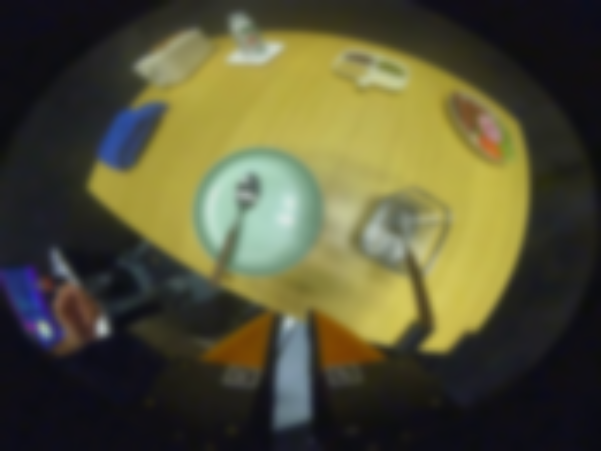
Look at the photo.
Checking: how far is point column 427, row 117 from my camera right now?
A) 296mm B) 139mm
A

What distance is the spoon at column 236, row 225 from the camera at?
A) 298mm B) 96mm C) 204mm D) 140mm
A

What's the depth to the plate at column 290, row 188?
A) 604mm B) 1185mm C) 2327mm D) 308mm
D

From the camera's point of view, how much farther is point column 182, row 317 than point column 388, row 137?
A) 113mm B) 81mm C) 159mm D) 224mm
A

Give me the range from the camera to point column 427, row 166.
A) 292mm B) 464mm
A

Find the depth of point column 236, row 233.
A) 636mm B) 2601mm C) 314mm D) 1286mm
C

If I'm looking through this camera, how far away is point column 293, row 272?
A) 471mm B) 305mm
B

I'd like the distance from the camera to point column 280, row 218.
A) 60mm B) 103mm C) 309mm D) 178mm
C

